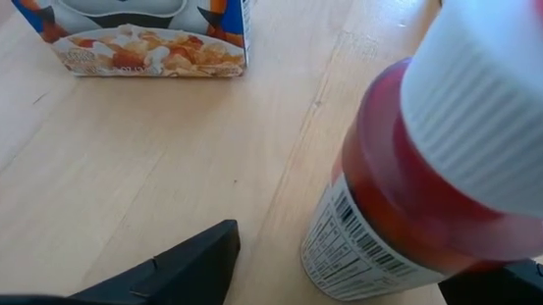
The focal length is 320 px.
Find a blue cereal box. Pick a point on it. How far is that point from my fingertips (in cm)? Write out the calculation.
Where the fingertips would meet: pixel (330, 235), depth ≈ 11.0 cm
Blue cereal box: pixel (173, 38), depth ≈ 11.8 cm
Ahead = object depth - fingertip depth = 11.8 - 11.0 = 0.8 cm
Right of the fingertips ≈ -5.8 cm
Down from the fingertips ≈ -7.2 cm
Total distance = √(ahead² + right² + down²) = √(0.8² + (-5.8)² + (-7.2)²) = 9.3 cm
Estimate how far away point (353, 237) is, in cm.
6.1
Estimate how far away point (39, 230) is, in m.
0.11
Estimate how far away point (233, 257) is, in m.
0.10
